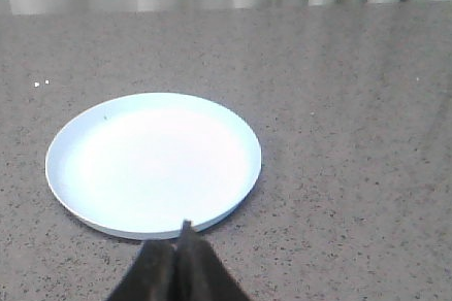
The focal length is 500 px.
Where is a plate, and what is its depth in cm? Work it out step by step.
Pixel: (149, 162)
Opposite edges: (45, 166), (260, 166)
Size in pixels = 260 - 45 = 215 px
Real size ≈ 18.0 cm
Depth = focal length · real size / size in pixels = 500 · 18.0 / 215 = 41.9 cm
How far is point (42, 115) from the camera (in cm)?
51.3
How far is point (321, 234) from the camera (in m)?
0.385
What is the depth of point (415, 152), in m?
0.456
